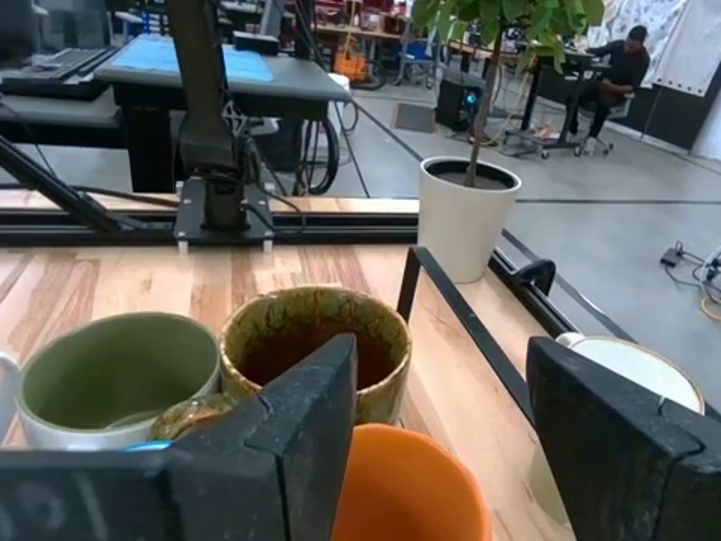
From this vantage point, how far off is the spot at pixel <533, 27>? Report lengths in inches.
19.4 in
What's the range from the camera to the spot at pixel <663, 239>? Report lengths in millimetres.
3284 mm
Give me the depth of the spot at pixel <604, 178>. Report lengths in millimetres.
4458 mm
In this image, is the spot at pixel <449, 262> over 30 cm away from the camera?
Yes
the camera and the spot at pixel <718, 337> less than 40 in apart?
No
